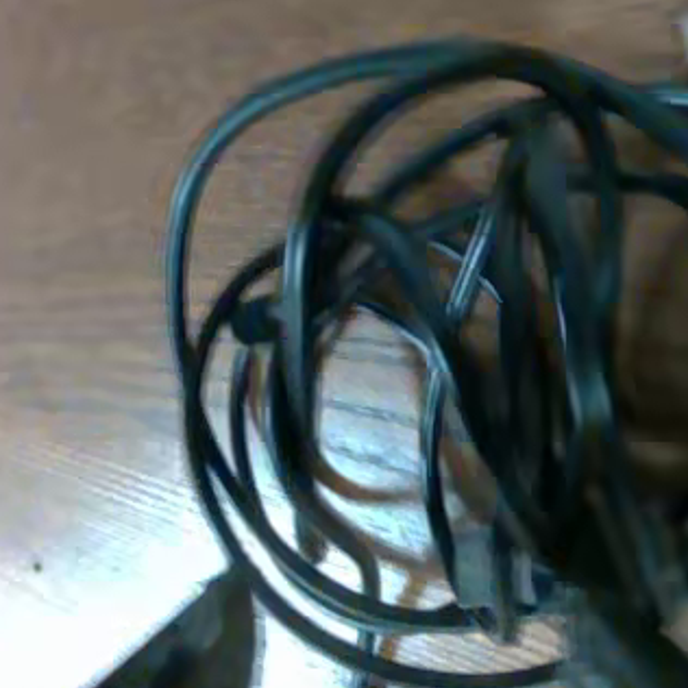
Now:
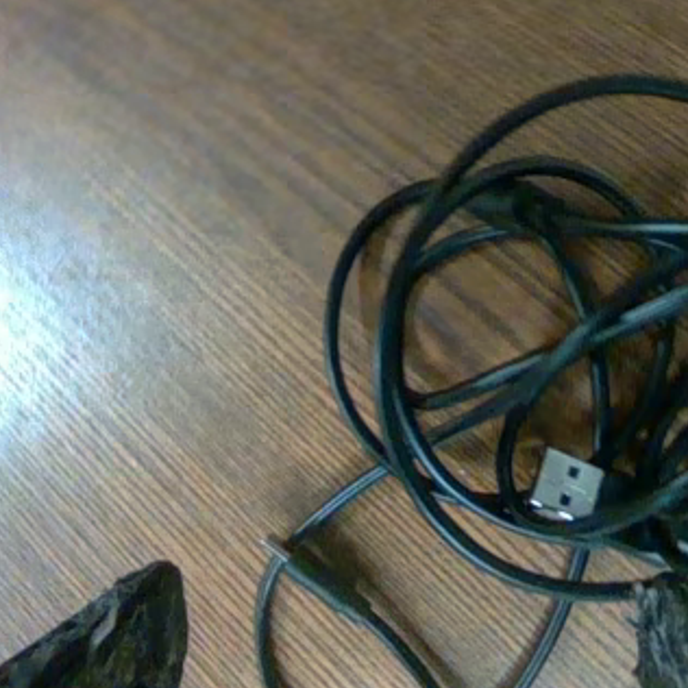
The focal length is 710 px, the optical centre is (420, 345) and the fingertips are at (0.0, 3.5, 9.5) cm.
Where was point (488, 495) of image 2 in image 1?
[445, 608]
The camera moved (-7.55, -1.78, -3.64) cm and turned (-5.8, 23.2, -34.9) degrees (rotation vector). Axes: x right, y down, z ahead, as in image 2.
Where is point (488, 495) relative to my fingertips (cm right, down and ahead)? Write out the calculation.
In image 1: (445, 608)
Lens distortion: small
Without the rotation = (445, 608) rotated by (5.8, -23.2, 34.9) degrees = (14, 431)
Parallax in x = 14 − 488 = -474 px
Pixels from centre = 14 − 420 = -406 px
Depth = (focal length × move right − pixels from centre × move ahead) / parallax = (710 × (-7.55) − (-406) × (-3.64)) / (-474) = (-5360.5 − 1477.84) / (-474) = -6838.34 / (-474) = 14.4 cm
Right of the camera = (x − centre x) × depth / focal length = (488 − 420) × 14.4 / 710 = 1.4 cm
Down from the camera = (y − centre y) × depth / focal length = (495 − 345) × 14.4 / 710 = 3.0 cm
From the fingertips = (right, down, depth) − fingertips = (1.4, 3.0, 14.4) − (0.0, 3.5, 9.5) = (1.4, -0.5, 4.9) cm
Between the fingers? no
